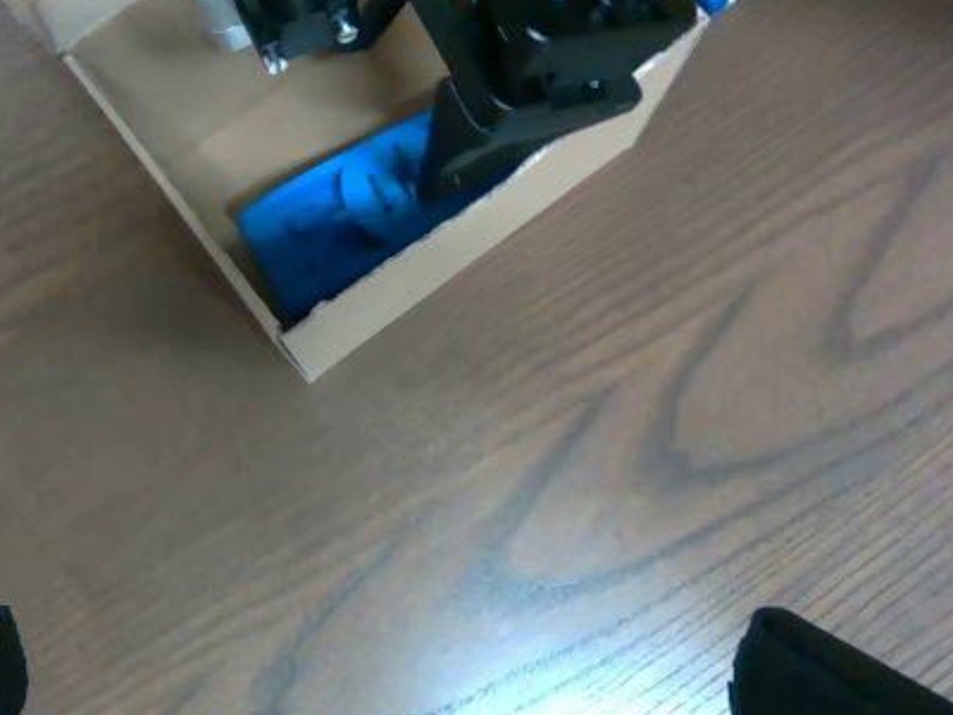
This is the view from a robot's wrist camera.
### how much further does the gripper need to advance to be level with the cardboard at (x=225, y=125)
Approx. 32.5 cm.

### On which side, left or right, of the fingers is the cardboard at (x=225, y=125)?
Left.

